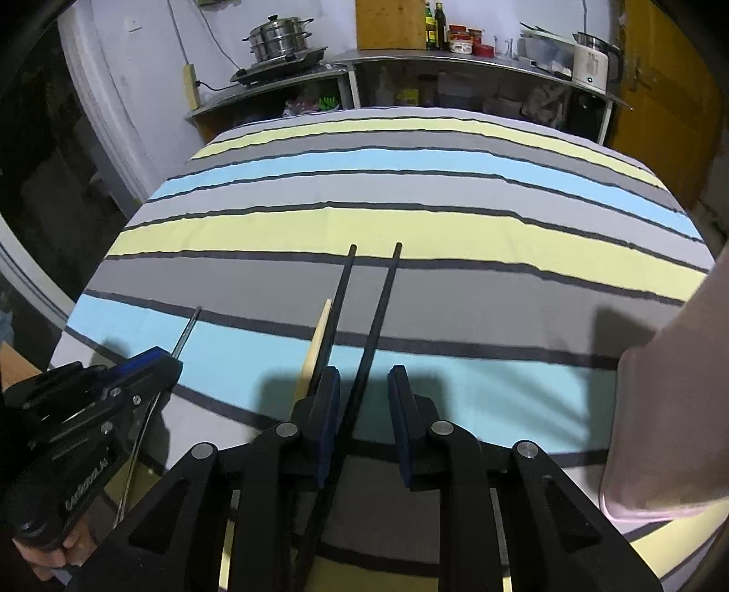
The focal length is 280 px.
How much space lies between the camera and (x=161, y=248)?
0.706ft

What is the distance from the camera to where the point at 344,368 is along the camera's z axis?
131mm

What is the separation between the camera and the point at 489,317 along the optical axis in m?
0.13

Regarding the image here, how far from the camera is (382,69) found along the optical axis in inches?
35.40

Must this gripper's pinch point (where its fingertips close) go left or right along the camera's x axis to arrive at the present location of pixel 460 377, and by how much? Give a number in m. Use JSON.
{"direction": "right", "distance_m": 0.044}

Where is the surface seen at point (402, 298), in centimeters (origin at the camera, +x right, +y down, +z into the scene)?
(2.1, -0.4, 14.7)

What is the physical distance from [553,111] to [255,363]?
1521 mm

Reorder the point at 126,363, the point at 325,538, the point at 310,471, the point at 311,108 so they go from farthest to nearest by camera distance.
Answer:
the point at 311,108 → the point at 126,363 → the point at 325,538 → the point at 310,471

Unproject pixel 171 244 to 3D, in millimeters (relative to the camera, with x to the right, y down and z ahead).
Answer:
(-179, -57, 215)

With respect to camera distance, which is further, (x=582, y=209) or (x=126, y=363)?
(x=582, y=209)

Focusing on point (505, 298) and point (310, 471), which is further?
point (505, 298)

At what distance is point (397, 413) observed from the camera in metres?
0.09

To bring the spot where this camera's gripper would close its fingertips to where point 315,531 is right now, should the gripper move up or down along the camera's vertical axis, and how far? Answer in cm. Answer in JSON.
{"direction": "down", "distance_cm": 6.0}

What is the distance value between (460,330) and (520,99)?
141.1 cm

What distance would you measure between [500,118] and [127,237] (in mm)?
513

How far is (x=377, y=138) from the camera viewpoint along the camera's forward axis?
0.26m

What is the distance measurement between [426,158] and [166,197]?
318 mm

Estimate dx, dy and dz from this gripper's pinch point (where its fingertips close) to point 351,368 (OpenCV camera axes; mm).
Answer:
(-6, -7, 1)

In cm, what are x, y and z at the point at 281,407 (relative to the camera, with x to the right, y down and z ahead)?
(-3.9, 4.9, 12.4)

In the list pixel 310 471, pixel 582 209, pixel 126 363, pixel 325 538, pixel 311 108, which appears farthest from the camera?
pixel 311 108

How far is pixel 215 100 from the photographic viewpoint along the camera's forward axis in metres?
0.84

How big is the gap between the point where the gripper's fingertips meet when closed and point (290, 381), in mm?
36

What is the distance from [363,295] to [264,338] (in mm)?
59

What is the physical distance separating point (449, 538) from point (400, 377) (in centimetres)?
6.6

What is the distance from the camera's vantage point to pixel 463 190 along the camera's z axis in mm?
193

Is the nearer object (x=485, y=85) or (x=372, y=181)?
(x=372, y=181)

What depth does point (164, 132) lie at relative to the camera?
771mm
